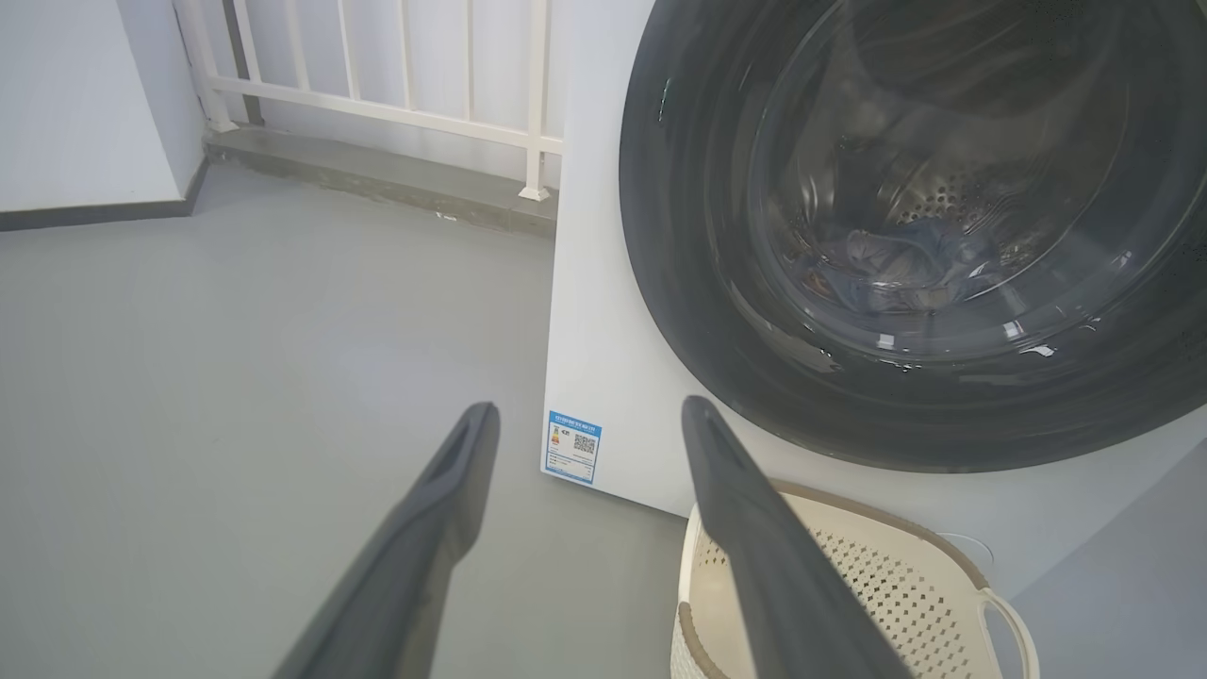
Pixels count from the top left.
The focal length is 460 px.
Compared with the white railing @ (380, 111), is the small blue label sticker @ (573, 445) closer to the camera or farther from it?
closer
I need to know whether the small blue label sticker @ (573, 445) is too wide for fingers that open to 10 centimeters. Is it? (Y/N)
N
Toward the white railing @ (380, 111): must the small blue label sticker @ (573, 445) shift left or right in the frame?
left
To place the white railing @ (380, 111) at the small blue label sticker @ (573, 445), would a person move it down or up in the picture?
down
